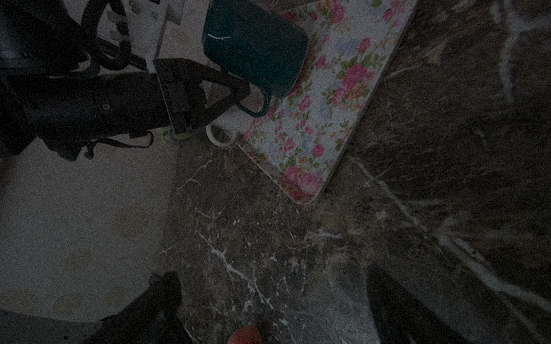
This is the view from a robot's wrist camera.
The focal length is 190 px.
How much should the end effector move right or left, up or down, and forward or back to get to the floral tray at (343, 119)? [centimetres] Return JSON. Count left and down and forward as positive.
{"left_cm": -7.3, "down_cm": -4.2, "forward_cm": 13.9}

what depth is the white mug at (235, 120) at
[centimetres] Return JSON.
{"estimate_cm": 32.5}

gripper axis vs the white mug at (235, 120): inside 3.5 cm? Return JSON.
{"estimate": false}

